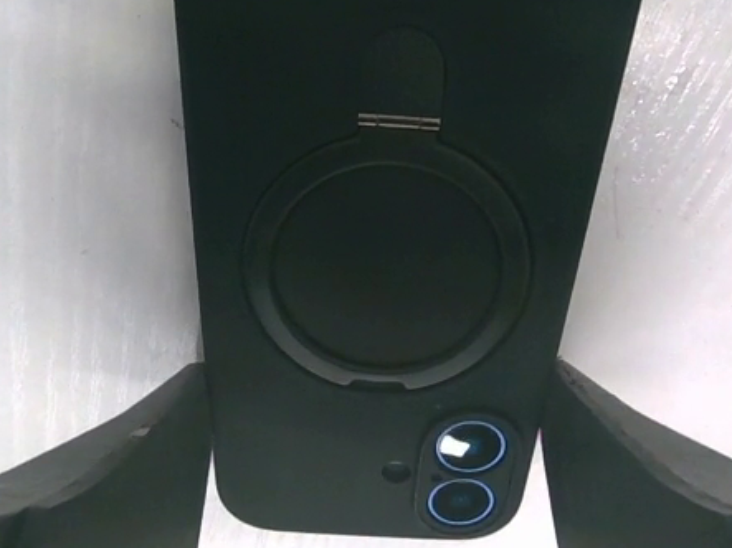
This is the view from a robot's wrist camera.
**Question:** which one closer to camera, the point at (195,134) or the point at (443,527)? Tell me briefly.
**Answer:** The point at (195,134), by the look of it.

**Question:** If I'm looking through this camera, how far away is the point at (270,524) in cm? Roughly is fine. Tell me briefly.
**Answer:** 16 centimeters or so.

**Question:** Please determine how far apart the point at (14,27) and the point at (195,134) are. (in cm) Roughly is fine. Tell me briefly.
**Answer:** About 4 centimeters.

**Question:** Is the point at (157,284) further away from the camera than the point at (14,27)?
**Answer:** Yep.

**Question:** For this image, determine the depth of the point at (78,88). (in cm) Roughly is fine. Answer in a sentence.
**Answer:** Its depth is about 12 centimeters.

**Question:** What distance is the point at (202,217) from the camera at in cm? Roughly is fine. Answer in a sentence.
**Answer:** It's about 12 centimeters away.

**Question:** Any idea how far the point at (443,527) is from the point at (157,284) in cm? Roughly is fine. Tell me briefly.
**Answer:** 9 centimeters

